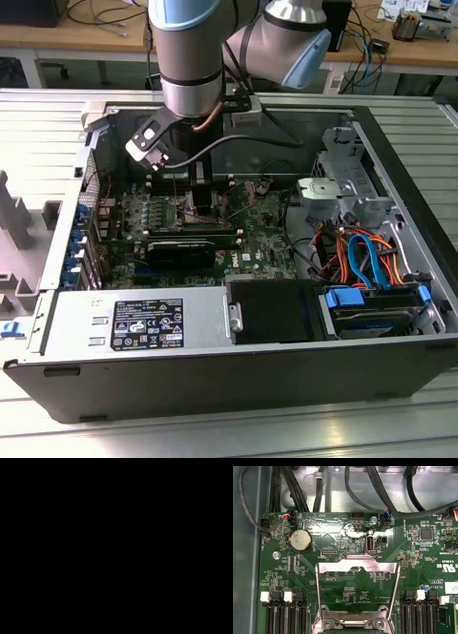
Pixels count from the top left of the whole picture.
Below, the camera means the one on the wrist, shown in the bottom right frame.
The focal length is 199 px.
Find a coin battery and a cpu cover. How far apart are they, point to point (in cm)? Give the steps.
Coin battery: at (300, 540), depth ~ 18.6 cm
Cpu cover: at (357, 561), depth ~ 13.9 cm
Offset across the image ~ 5.5 cm
Depth offset = 18.6 - 13.9 = 4.7 cm
Distance = sqrt(offset across the image**2 + depth offset**2) = sqrt(5.5**2 + 4.7**2) = 7.2 cm
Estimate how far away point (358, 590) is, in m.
0.187
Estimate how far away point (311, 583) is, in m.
0.188
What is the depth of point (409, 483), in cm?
20.2
